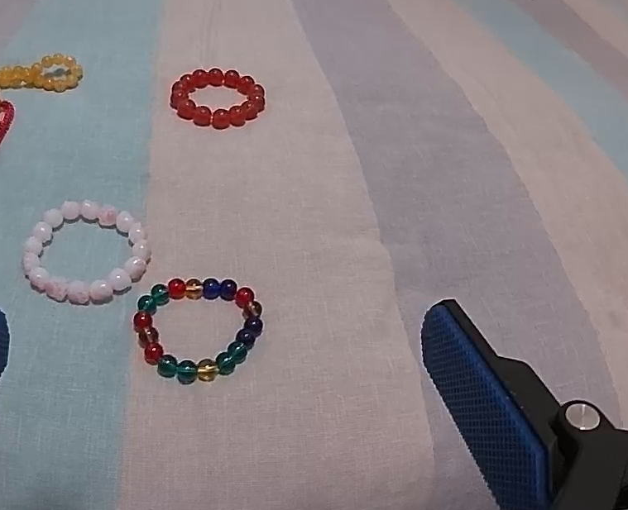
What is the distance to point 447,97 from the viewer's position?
1.512 feet

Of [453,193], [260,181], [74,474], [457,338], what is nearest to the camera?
[457,338]

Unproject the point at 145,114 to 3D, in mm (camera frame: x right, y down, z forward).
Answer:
(-121, -101, 343)

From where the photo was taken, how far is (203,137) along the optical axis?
1.125 ft

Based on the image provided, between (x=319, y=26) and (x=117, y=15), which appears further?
(x=319, y=26)

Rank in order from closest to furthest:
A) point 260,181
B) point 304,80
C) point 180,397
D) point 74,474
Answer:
point 74,474 → point 180,397 → point 260,181 → point 304,80

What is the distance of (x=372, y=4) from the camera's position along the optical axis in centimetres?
59.4

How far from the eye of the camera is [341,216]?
0.327 metres

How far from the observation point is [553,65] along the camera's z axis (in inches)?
23.43

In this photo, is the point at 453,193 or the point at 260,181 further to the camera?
the point at 453,193

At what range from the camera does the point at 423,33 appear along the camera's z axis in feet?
1.826

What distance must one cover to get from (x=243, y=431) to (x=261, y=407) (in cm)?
1.5

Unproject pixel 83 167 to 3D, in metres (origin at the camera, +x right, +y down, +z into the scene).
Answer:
(-0.147, -0.054, 0.299)

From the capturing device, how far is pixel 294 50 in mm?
458

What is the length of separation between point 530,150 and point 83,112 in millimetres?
385

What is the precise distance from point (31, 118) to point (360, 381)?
0.922 ft

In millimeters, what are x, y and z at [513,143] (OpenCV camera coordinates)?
(186, -94, 437)

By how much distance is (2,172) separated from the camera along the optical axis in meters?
0.277

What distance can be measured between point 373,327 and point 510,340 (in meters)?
0.091

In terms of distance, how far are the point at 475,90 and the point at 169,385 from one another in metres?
0.415

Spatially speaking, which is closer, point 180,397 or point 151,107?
point 180,397

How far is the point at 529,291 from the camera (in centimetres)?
32.6

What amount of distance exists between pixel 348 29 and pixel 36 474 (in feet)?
1.662
